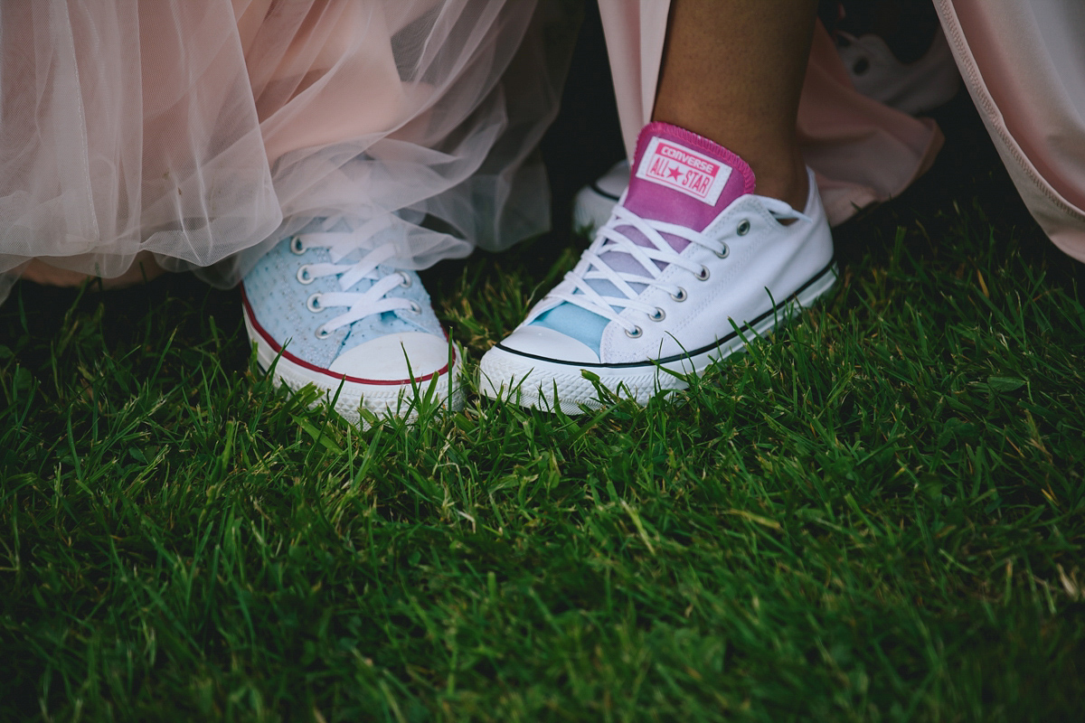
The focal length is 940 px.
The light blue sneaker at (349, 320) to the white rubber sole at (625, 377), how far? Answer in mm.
about 182 mm
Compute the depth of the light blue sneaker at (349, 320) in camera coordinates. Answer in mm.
about 611 mm
